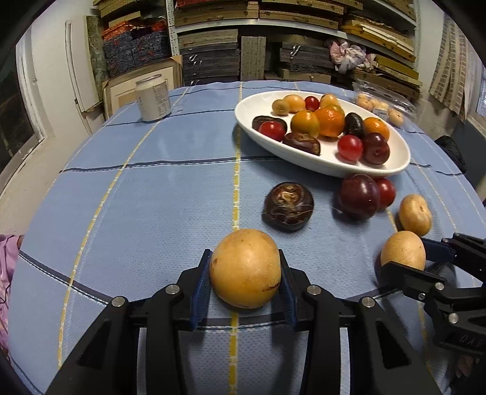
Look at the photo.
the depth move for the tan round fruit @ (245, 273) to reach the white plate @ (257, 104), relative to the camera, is farther
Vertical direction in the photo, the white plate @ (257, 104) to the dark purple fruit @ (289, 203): down.
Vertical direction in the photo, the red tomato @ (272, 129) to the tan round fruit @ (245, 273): down.
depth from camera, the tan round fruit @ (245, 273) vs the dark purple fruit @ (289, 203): closer
